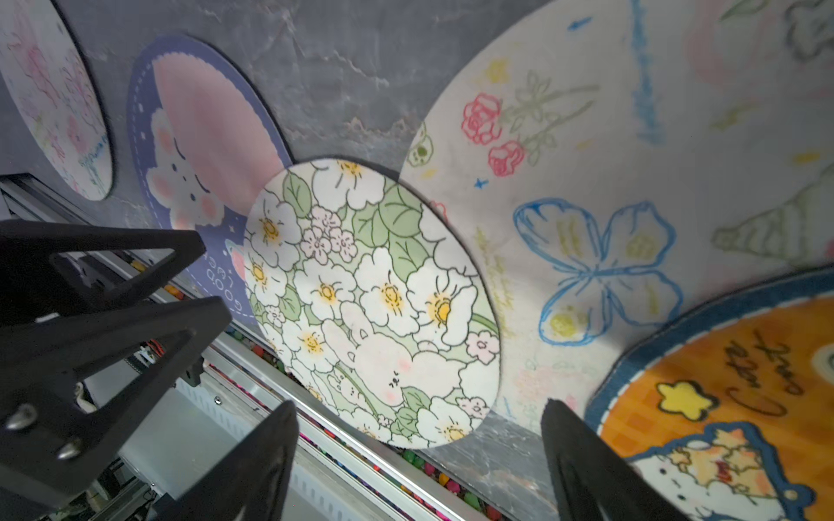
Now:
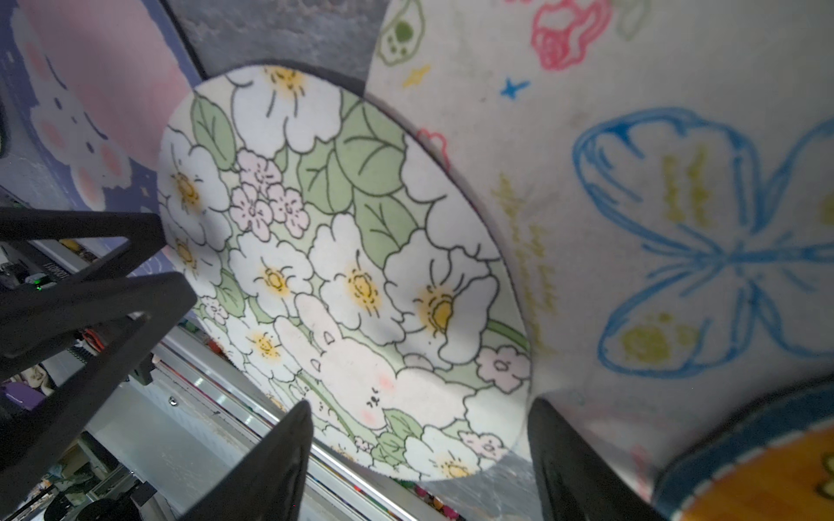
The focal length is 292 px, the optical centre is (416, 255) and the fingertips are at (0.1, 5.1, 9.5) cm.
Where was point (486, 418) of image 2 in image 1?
[474, 385]
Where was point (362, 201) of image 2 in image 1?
[394, 240]
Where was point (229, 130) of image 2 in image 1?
[308, 194]
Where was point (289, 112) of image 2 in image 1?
[351, 186]
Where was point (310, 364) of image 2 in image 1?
[347, 356]
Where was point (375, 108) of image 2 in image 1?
[404, 188]
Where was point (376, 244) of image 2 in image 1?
[402, 266]
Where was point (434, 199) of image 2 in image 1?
[438, 240]
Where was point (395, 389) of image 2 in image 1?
[411, 369]
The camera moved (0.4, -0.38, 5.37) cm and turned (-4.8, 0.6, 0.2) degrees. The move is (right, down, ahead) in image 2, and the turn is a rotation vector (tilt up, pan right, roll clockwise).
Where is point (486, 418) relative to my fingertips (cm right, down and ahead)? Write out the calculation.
Same point in image 1: (474, 385)
Lens distortion: small
Corrected for the turn = (474, 385) rotated by (4.8, -0.6, -0.2) degrees = (469, 356)
Parallax in y = 356 − 418 = -62 px
Pixels from centre = 356 − 255 = 101 px
Depth = (focal length × move down − pixels from centre × move ahead) / parallax = (292 × (-0.38) − 101 × 5.37) / (-62) = (-110.96 − 542.37) / (-62) = -653.33 / (-62) = 10.5 cm
Right of the camera ≈ 2.5 cm
Down from the camera ≈ 5.4 cm
Offset = (right, down, depth) − fingertips = (2.5, 5.4, 10.5) − (0.1, 5.1, 9.5) = (2.4, 0.3, 1.0) cm
Between the fingers? maybe
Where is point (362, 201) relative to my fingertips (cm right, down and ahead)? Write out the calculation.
Same point in image 1: (394, 240)
Lens distortion: small
Corrected for the turn = (394, 240) rotated by (4.8, -0.6, -0.2) degrees = (391, 215)
Parallax in x = 391 − 362 = 29 px
Pixels from centre = 391 − 416 = -25 px
Depth = (focal length × move right − pixels from centre × move ahead) / parallax = (292 × 0.4 − (-25) × 5.37) / 29 = (116.8 − (-134.25)) / 29 = 251.05 / 29 = 8.7 cm
Right of the camera = (x − centre x) × depth / focal length = (362 − 416) × 8.7 / 292 = -1.6 cm
Down from the camera = (y − centre y) × depth / focal length = (201 − 255) × 8.7 / 292 = -1.6 cm
Offset = (right, down, depth) − fingertips = (-1.6, -1.6, 8.7) − (0.1, 5.1, 9.5) = (-1.7, -6.7, -0.8) cm
Between the fingers? no
